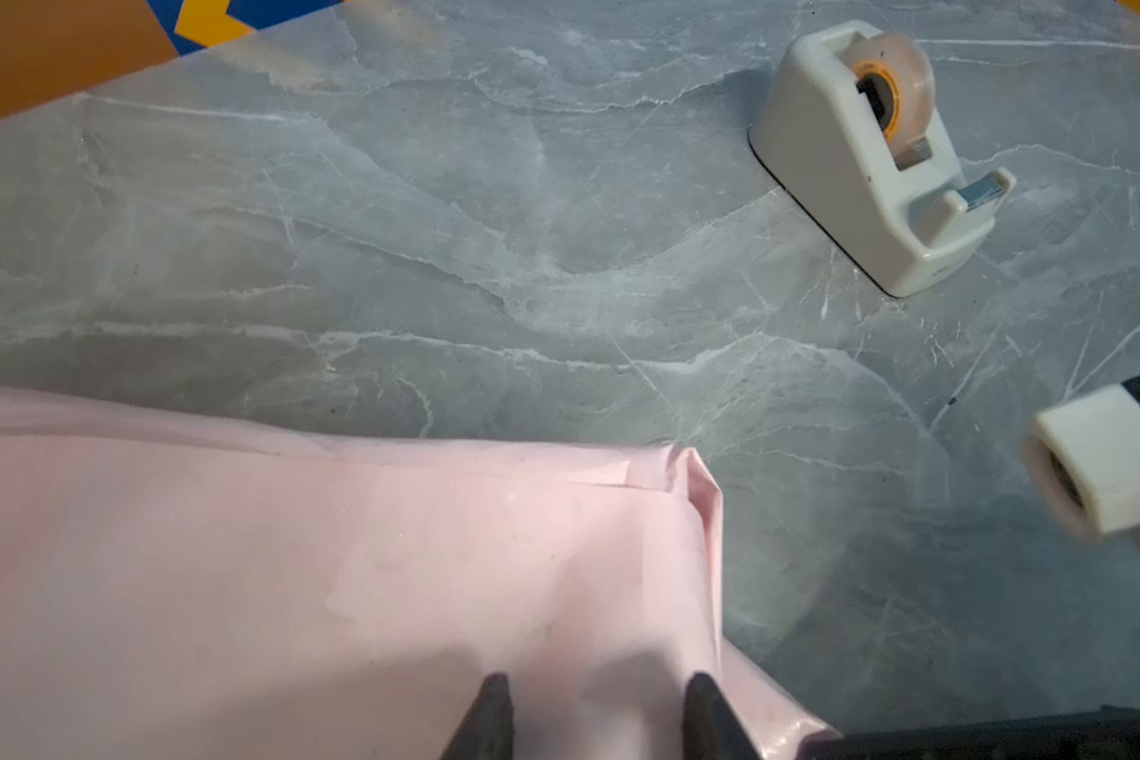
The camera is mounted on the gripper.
How far away from the viewer does the small beige tape dispenser sit?
a. 0.229 metres
b. 0.452 metres
a.
How long is the small beige tape dispenser physically?
a. 0.118 metres
b. 0.244 metres
a.
